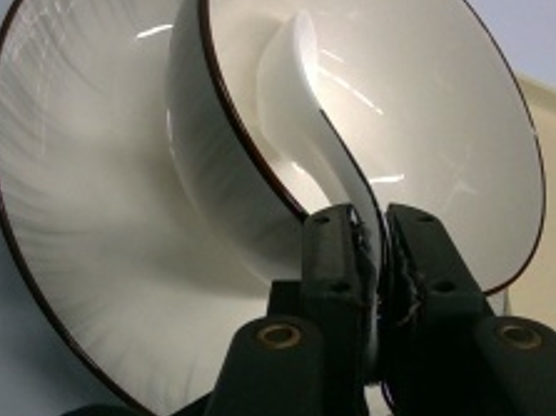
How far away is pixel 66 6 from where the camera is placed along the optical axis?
0.151 metres

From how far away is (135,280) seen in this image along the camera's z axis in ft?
0.482

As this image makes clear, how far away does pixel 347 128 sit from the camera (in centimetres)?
18.2

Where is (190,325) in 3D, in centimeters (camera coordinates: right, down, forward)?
(-2.4, 3.2, 15.0)

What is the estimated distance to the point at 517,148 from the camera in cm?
16.8

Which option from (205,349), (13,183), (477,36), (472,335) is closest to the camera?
(472,335)

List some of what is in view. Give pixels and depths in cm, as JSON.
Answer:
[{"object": "glossy white ceramic bowl", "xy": [375, 123], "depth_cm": 18.4}, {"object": "matching saucer", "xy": [76, 185], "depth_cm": 14.9}, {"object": "smooth white spoon", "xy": [305, 98], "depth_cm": 12.2}]

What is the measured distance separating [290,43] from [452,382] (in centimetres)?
9.0

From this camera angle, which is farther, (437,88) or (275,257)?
(437,88)

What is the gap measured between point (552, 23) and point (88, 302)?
383 mm

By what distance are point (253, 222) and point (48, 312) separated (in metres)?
0.046

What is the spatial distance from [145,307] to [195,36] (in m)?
0.071

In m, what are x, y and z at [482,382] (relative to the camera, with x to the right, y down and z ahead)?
(0.026, 0.022, 0.066)

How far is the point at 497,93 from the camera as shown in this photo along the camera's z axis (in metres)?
0.173

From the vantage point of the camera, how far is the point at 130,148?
16.6 centimetres

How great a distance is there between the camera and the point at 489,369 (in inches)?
2.50

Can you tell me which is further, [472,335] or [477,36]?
[477,36]

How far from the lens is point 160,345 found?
0.462ft
